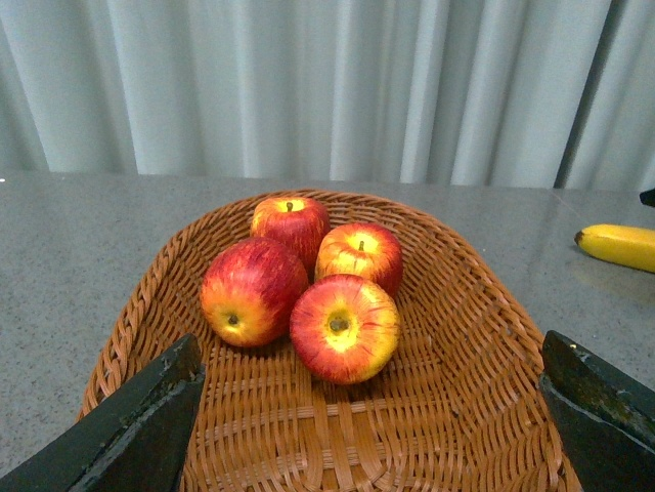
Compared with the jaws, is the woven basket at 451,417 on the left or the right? right
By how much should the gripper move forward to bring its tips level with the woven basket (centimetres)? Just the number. 8.6
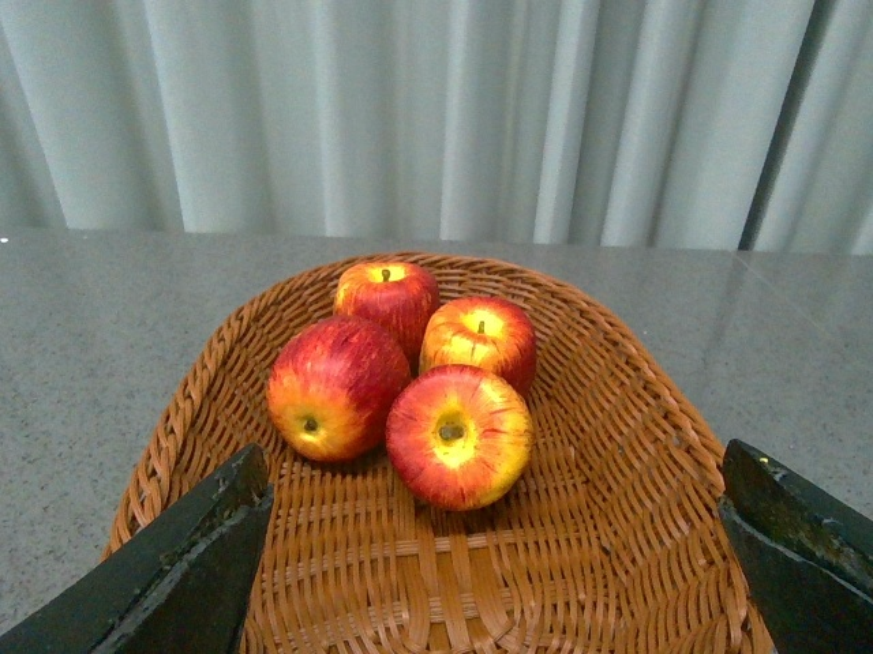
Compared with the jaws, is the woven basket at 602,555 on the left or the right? right
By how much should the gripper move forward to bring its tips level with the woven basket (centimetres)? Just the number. 8.6
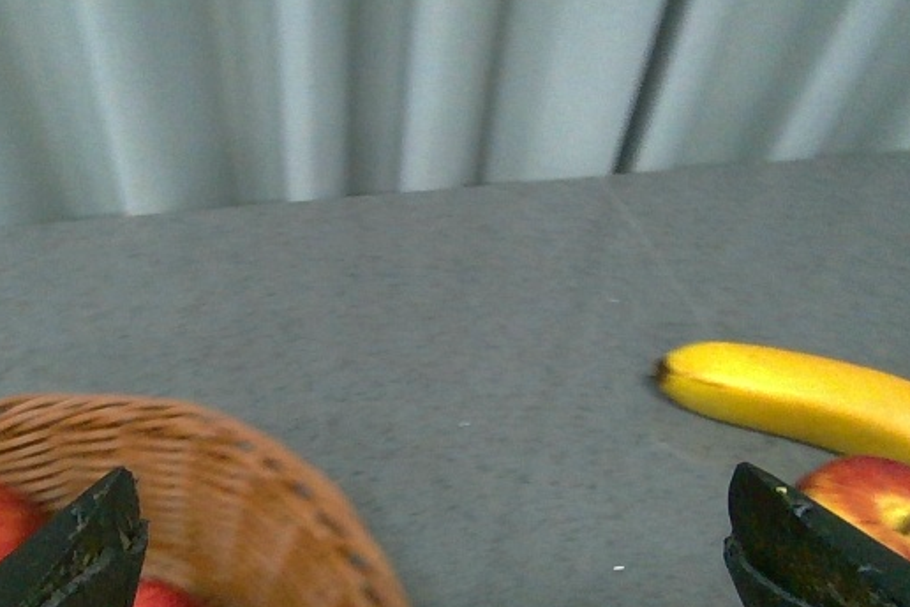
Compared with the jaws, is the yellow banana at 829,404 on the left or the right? right
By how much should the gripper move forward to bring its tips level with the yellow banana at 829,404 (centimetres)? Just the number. 18.7
